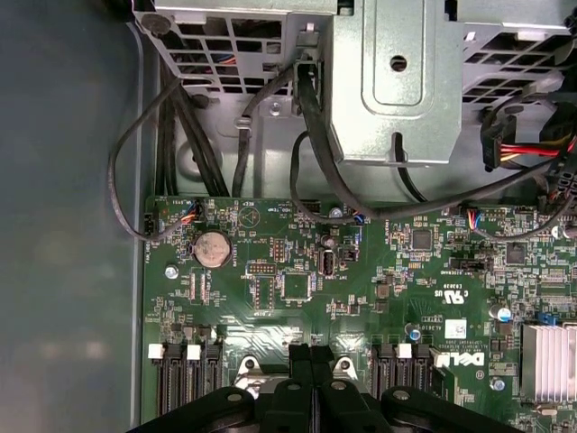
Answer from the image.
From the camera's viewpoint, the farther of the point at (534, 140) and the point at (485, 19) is the point at (534, 140).
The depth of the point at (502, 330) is 20.9 cm.
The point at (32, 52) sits 11.4 cm from the camera.
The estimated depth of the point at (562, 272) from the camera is 21.4 cm.
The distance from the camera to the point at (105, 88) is 16.2 cm.
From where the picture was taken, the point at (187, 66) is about 17.6 cm away.
